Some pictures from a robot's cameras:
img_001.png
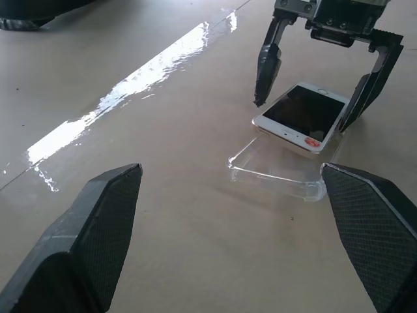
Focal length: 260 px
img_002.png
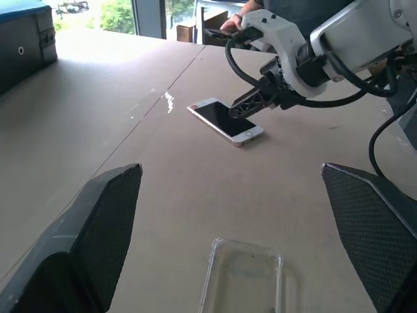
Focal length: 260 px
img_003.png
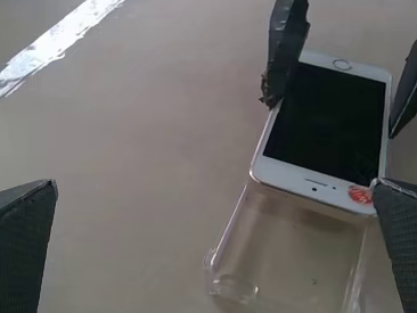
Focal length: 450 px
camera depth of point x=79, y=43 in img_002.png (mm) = 602
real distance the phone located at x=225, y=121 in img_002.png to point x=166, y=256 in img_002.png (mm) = 211
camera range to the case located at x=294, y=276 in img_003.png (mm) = 184
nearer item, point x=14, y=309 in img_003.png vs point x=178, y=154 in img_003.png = point x=14, y=309 in img_003.png
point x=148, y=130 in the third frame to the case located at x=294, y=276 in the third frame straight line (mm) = 103
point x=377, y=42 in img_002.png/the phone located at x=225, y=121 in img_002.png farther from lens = phone located at x=225, y=121 in img_002.png
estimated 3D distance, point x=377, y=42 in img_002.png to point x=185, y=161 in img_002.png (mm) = 215
